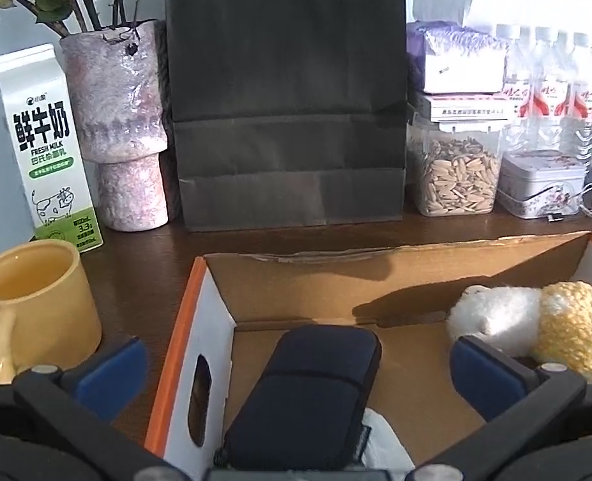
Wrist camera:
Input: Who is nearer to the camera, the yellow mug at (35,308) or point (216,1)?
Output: yellow mug at (35,308)
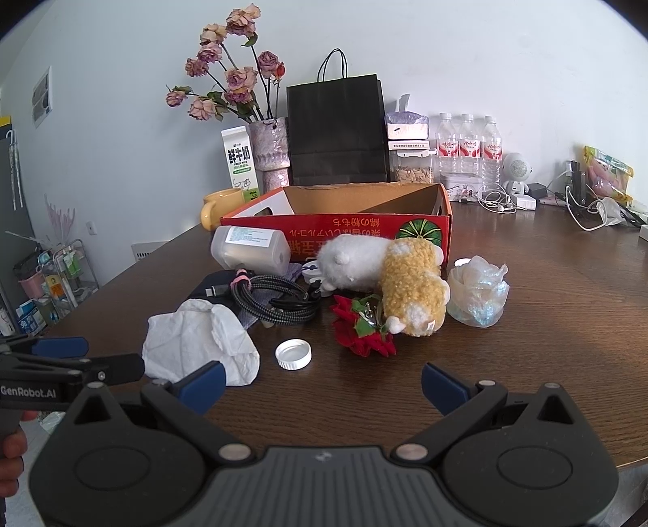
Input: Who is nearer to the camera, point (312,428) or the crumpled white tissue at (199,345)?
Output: point (312,428)
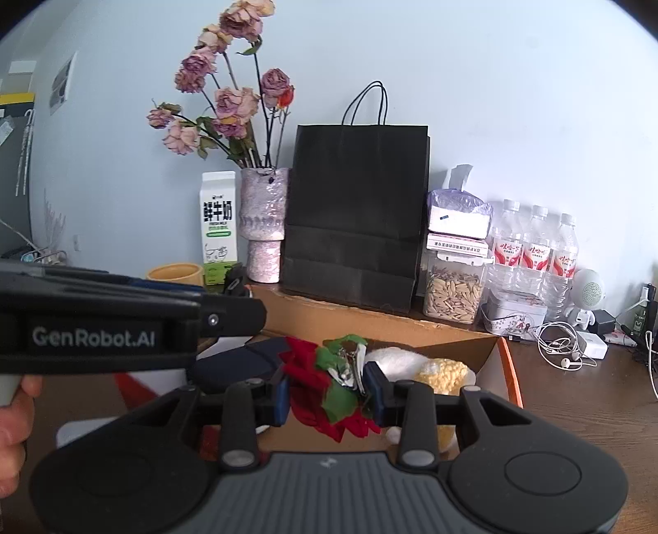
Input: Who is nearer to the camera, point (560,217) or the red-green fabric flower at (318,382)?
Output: red-green fabric flower at (318,382)
